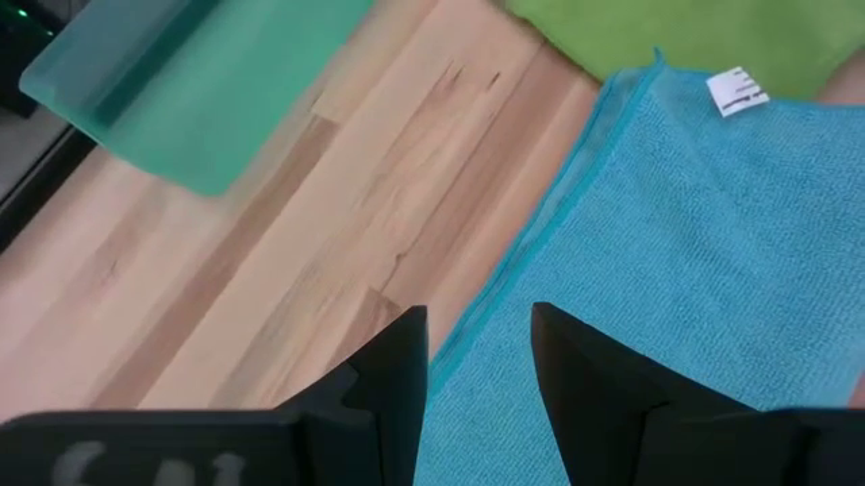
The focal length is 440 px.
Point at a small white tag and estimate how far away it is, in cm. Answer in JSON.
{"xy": [737, 92], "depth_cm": 22.0}
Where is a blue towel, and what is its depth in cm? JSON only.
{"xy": [689, 243], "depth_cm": 20.8}
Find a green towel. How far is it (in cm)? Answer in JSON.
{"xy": [781, 38], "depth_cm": 23.4}
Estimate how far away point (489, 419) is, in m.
0.204
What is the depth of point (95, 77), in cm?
36.1
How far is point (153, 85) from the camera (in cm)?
38.6
